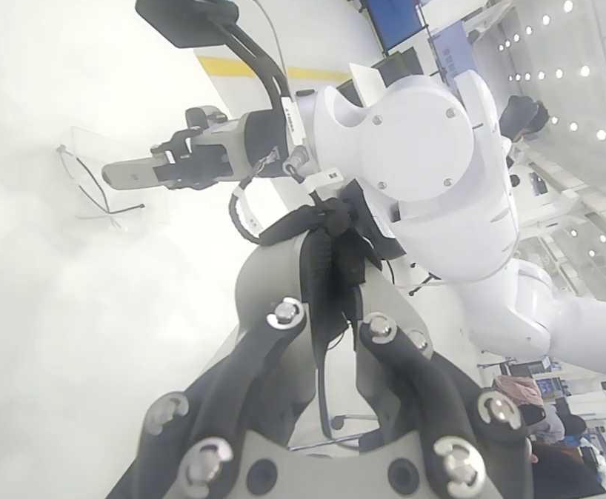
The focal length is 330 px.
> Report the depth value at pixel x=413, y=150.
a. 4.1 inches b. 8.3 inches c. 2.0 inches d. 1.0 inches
b. 8.3 inches
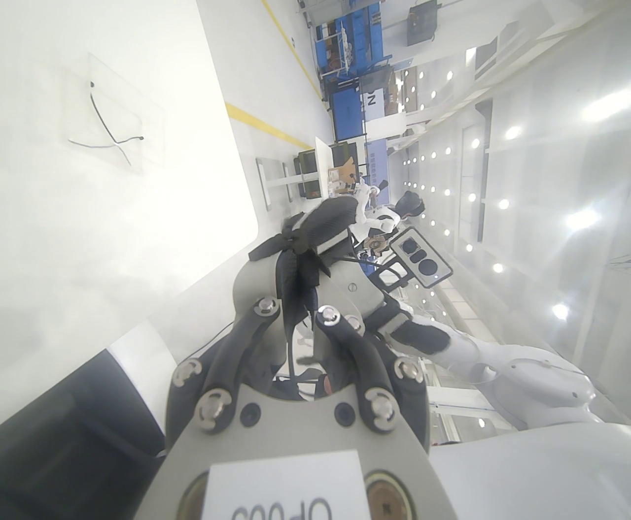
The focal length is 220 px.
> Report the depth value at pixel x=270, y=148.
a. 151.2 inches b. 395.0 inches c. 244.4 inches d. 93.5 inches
d. 93.5 inches
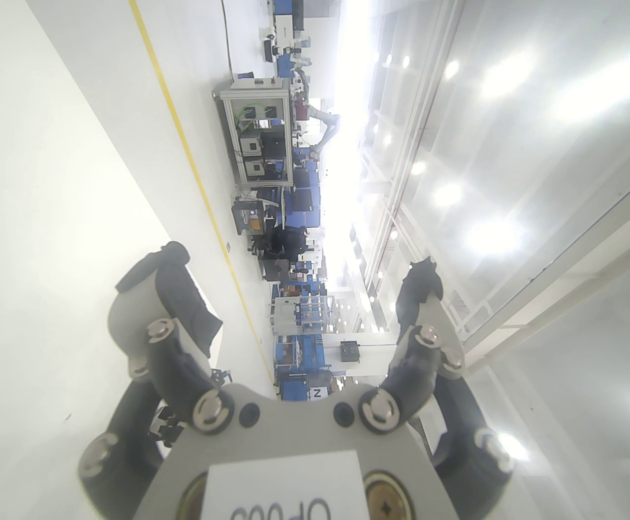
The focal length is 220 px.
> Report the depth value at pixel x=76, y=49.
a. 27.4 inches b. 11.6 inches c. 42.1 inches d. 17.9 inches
c. 42.1 inches
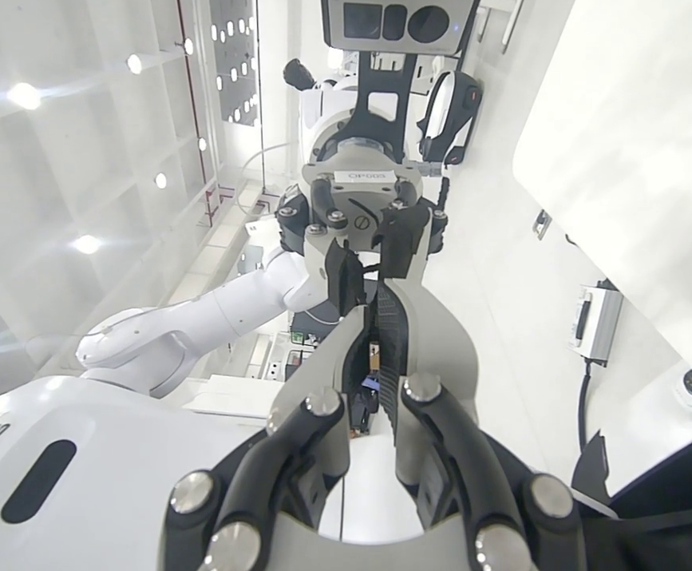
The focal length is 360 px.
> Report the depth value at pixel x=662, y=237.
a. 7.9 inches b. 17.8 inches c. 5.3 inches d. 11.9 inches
d. 11.9 inches
